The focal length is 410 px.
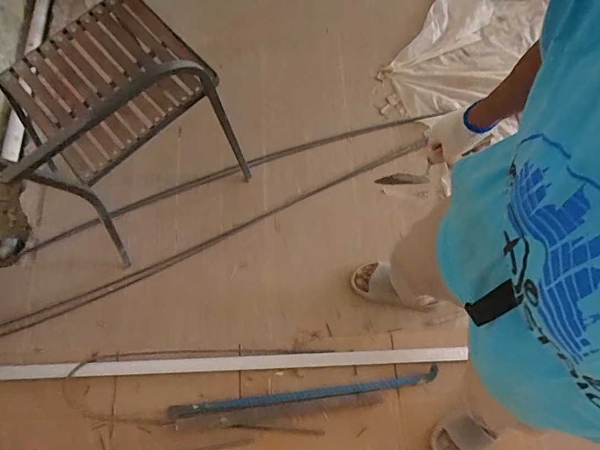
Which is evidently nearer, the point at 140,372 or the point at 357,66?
the point at 140,372

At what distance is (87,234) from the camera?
4.312 feet

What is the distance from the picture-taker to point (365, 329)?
118.9 centimetres

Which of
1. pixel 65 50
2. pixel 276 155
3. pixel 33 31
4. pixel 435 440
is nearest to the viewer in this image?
pixel 65 50

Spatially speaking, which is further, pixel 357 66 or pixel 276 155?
pixel 357 66

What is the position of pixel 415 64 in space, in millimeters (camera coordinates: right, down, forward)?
(406, -562, 1444)

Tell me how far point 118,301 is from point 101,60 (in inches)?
26.21

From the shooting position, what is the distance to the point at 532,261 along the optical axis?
31.1cm

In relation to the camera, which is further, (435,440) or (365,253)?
(365,253)

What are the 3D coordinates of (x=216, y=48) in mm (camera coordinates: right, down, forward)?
(-300, -631, 1471)

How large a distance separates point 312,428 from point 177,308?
535 millimetres

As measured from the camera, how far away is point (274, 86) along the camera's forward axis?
163.2 cm

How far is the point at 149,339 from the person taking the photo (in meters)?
1.246

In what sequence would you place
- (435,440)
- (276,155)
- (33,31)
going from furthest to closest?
(33,31), (276,155), (435,440)

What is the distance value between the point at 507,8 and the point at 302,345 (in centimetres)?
135.1

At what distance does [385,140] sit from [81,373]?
1.163 metres

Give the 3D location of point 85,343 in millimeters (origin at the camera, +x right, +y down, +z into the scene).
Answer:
(-623, 345, 1198)

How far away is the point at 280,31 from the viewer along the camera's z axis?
1.489 metres

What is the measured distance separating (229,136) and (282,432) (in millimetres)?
825

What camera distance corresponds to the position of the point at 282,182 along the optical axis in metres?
1.380

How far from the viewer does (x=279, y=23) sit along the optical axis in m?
1.467

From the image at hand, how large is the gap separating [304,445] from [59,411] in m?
0.685

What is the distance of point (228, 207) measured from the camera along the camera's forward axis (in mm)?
1366
